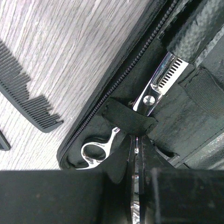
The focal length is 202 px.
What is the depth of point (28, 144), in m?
0.210
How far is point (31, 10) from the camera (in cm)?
13.3
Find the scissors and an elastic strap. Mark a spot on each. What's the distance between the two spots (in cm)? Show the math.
Scissors: at (152, 89), depth ≈ 12.7 cm
Elastic strap: at (128, 119), depth ≈ 14.1 cm
Gap across the image ≈ 2.5 cm
Depth gap = 14.1 − 12.7 = 1.4 cm
Total distance = √(gap across the image² + depth gap²) = √(2.5² + 1.4²) = 2.9 cm
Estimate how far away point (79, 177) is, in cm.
3.5
